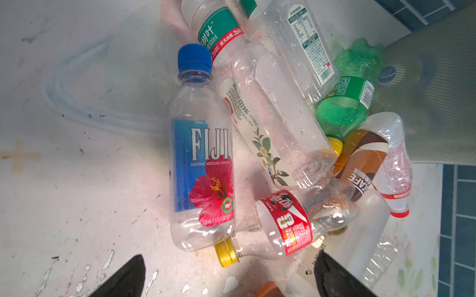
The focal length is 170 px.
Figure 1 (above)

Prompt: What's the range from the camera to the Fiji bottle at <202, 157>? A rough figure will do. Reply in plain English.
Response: The depth at the Fiji bottle at <202, 157> is 0.14 m.

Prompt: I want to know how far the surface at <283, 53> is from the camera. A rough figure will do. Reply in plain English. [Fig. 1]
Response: The distance from the camera to the surface at <283, 53> is 0.19 m.

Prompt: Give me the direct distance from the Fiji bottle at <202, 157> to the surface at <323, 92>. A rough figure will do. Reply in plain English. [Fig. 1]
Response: A string stretched from the Fiji bottle at <202, 157> to the surface at <323, 92> would measure 0.15 m.

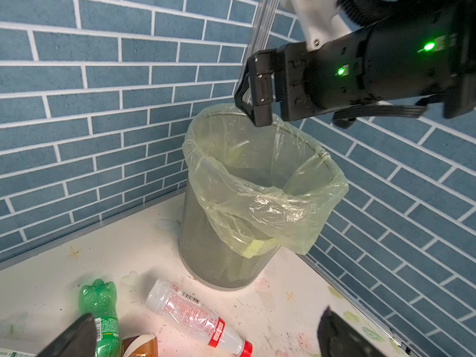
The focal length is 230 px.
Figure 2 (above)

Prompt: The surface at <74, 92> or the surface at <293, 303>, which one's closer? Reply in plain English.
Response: Of the surface at <293, 303> and the surface at <74, 92>, the one in front from the camera's view is the surface at <74, 92>.

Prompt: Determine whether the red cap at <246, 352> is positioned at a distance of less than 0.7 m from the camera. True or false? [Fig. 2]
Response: true

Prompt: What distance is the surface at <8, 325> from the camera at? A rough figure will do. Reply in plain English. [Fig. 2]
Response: The surface at <8, 325> sits 0.32 m from the camera.

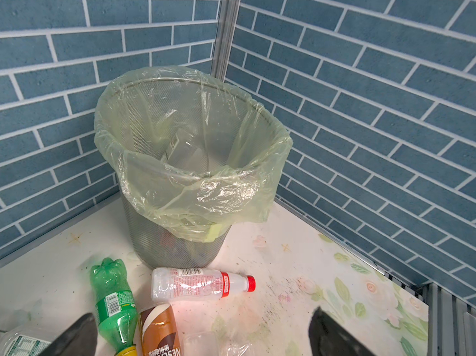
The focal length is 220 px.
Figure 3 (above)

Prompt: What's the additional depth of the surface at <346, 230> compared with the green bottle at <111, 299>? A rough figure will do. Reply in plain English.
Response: How much farther the surface at <346, 230> is than the green bottle at <111, 299> from the camera: 0.37 m.

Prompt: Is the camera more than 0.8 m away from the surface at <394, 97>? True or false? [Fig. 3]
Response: false

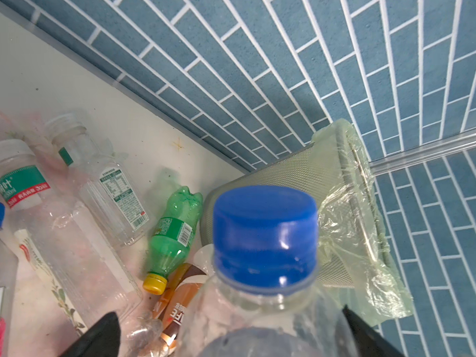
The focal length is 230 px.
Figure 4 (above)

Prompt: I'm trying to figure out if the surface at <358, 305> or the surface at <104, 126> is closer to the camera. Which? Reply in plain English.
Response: Out of the surface at <358, 305> and the surface at <104, 126>, closest to the camera is the surface at <358, 305>.

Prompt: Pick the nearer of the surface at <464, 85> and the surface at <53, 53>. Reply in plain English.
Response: Of the surface at <53, 53> and the surface at <464, 85>, the one nearer the lens is the surface at <53, 53>.

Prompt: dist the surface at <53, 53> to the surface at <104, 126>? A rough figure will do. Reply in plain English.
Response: A string stretched from the surface at <53, 53> to the surface at <104, 126> would measure 0.11 m.

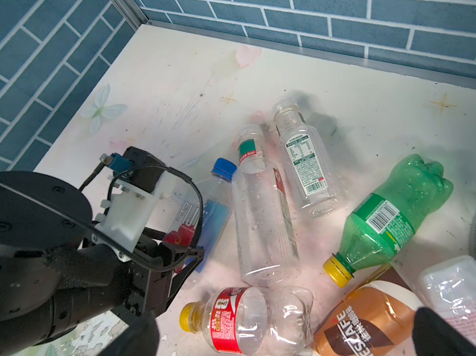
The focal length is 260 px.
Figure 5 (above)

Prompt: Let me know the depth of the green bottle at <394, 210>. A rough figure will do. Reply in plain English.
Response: The range from the camera to the green bottle at <394, 210> is 0.24 m.

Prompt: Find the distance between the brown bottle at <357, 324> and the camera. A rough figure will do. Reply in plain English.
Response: The estimated depth of the brown bottle at <357, 324> from the camera is 0.22 m.

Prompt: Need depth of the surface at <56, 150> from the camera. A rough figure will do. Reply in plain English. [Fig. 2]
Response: As far as I can tell, the surface at <56, 150> is 0.37 m from the camera.

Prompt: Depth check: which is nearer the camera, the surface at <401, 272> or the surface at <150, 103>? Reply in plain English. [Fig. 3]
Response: In the comparison between the surface at <401, 272> and the surface at <150, 103>, the closer to the camera is the surface at <150, 103>.

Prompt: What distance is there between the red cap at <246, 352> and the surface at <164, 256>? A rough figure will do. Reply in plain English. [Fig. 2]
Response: The segment joining the red cap at <246, 352> and the surface at <164, 256> has a length of 0.25 m.

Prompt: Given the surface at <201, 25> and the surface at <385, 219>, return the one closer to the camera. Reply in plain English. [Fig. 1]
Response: Of the surface at <385, 219> and the surface at <201, 25>, the one nearer the lens is the surface at <201, 25>.

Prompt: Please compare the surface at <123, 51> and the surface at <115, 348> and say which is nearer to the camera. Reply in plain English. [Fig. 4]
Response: Depth-wise, of the surface at <123, 51> and the surface at <115, 348>, the nearer is the surface at <115, 348>.

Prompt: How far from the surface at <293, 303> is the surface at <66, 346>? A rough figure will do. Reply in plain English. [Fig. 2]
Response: distance from the surface at <66, 346> to the surface at <293, 303> is roughly 0.55 m

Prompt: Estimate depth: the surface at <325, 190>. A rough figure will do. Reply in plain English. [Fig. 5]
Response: The z-distance from the camera to the surface at <325, 190> is 0.28 m.

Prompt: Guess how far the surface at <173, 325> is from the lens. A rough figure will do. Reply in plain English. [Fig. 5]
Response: The camera sees the surface at <173, 325> at a depth of 0.36 m.

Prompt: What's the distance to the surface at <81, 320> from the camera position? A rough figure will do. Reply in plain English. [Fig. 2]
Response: Seen from the camera, the surface at <81, 320> lies at a depth of 0.08 m.

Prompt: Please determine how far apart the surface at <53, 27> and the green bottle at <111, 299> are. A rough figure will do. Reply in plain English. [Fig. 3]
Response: The 3D distance between the surface at <53, 27> and the green bottle at <111, 299> comes to 0.40 m.

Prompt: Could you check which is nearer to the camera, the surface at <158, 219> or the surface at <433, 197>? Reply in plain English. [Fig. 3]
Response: When the surface at <158, 219> and the surface at <433, 197> are compared by distance to the camera, the closer is the surface at <158, 219>.

